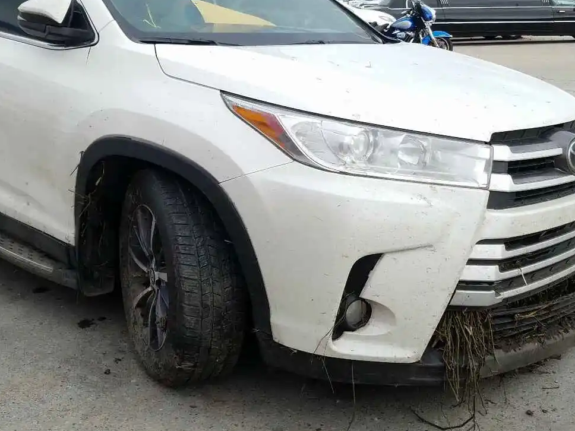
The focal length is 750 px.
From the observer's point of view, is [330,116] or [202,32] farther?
[202,32]

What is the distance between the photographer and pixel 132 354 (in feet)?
10.3

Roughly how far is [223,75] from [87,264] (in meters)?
1.07

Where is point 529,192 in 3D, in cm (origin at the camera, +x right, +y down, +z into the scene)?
(77, -8, 245)

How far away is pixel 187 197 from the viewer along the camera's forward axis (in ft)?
8.47

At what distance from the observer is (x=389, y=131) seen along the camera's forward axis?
2310mm

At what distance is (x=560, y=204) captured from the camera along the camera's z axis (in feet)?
8.41

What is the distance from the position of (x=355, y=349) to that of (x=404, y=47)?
167cm

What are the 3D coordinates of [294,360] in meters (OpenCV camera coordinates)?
(0.02, 0.48, 2.51)

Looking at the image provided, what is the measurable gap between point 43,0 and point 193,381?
1.59 metres

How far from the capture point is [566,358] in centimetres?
320

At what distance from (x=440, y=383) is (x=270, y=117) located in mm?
1023

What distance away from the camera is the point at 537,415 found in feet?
9.13

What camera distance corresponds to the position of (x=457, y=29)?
19.7 m

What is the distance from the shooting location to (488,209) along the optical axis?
7.70ft

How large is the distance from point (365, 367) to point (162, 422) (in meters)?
0.76

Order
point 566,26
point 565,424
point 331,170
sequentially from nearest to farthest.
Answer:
point 331,170 < point 565,424 < point 566,26

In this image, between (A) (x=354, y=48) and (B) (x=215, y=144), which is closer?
(B) (x=215, y=144)

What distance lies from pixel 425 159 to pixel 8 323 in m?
2.14

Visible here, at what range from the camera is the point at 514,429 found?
270cm

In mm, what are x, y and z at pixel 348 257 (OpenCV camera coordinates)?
(181, 126, 2277)

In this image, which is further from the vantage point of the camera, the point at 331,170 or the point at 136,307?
the point at 136,307

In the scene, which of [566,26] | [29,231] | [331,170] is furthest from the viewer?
[566,26]
